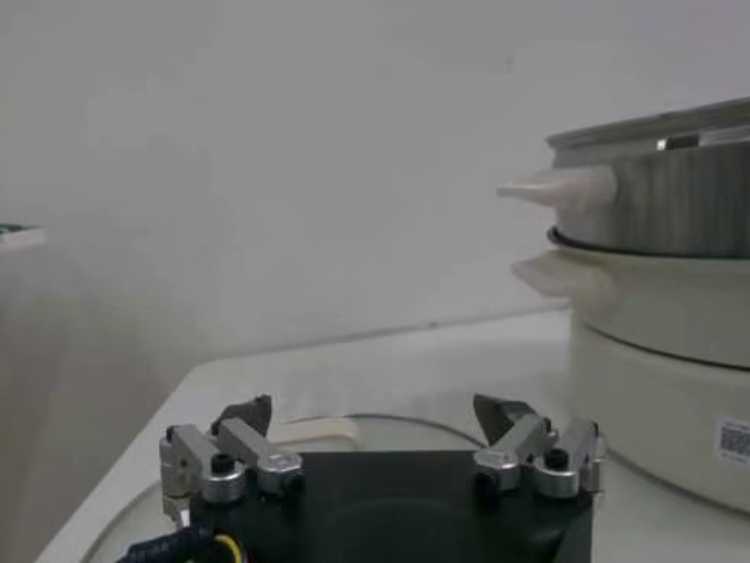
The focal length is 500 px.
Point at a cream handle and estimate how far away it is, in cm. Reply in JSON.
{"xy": [565, 188], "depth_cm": 29.4}
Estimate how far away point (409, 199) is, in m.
0.651
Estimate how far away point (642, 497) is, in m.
0.298
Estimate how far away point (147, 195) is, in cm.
64.8
